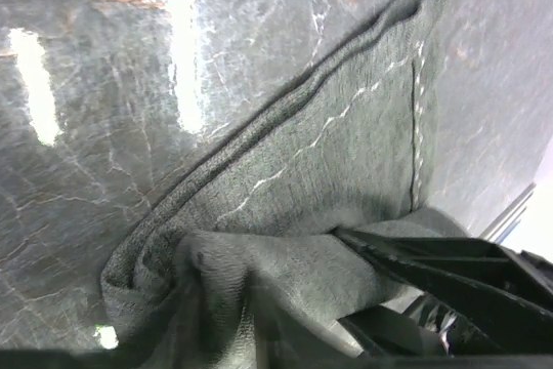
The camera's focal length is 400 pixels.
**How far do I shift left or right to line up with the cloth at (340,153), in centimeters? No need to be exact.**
Just about 6 centimeters right.

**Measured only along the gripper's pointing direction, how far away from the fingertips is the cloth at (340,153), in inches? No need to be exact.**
Looks like 3 inches.

